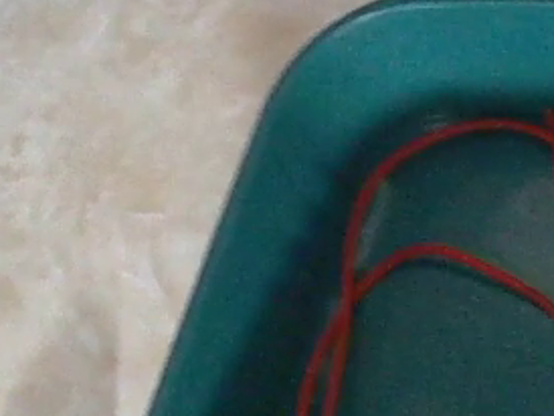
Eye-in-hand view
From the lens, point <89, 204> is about 396 mm away.
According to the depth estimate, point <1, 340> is 391 mm from the camera.
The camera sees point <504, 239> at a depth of 277 mm.
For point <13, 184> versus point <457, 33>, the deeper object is point <13, 184>.
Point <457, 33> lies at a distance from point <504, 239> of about 74 mm.
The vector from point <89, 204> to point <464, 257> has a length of 198 mm.
